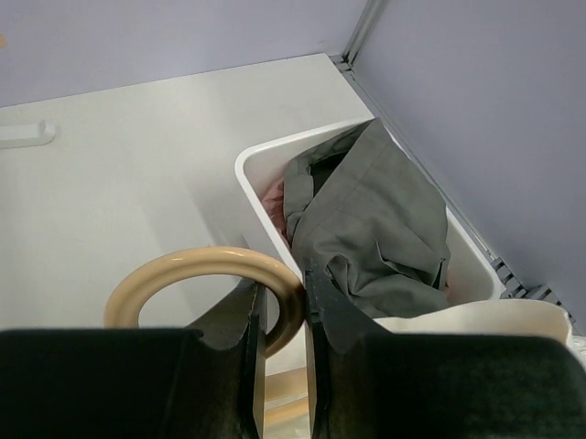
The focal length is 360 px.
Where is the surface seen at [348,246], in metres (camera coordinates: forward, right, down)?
(0.478, 0.072, 0.032)

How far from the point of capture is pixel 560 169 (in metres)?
0.658

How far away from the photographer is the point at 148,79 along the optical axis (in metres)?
0.699

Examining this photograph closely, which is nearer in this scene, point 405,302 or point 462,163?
point 405,302

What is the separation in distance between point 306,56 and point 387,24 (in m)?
0.207

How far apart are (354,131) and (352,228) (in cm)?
18.4

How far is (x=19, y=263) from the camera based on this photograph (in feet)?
1.616

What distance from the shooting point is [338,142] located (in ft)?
1.883

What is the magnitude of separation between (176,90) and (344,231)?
48.0 cm

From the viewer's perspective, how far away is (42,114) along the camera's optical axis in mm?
608

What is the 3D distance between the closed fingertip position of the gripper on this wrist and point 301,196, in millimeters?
371

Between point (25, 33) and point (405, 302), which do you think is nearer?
point (405, 302)

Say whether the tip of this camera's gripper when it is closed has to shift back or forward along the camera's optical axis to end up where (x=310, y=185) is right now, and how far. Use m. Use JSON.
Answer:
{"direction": "forward", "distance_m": 0.366}

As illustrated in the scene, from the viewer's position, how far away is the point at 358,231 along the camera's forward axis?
477 millimetres

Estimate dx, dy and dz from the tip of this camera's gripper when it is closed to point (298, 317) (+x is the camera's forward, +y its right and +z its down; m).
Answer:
(-0.026, 0.003, 0.013)

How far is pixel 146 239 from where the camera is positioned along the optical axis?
1.835 feet

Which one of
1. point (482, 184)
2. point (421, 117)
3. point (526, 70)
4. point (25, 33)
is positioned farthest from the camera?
point (421, 117)

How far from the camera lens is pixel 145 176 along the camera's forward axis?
0.609 m

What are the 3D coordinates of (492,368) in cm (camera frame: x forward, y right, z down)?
(3.3, 1.8, 1.3)

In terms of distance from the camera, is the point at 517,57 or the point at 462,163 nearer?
the point at 517,57

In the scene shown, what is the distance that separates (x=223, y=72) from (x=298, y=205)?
0.432 metres

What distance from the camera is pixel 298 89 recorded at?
0.823m

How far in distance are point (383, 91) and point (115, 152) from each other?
2.181 feet

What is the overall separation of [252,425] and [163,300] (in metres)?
0.482

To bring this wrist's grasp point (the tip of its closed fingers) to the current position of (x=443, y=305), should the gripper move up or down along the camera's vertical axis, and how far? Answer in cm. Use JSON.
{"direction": "down", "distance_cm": 8.9}

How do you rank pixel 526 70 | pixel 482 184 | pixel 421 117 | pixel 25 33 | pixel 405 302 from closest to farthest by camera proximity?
pixel 405 302 < pixel 25 33 < pixel 526 70 < pixel 482 184 < pixel 421 117

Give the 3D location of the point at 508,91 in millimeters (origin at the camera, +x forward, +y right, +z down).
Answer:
(683, 414, -254)
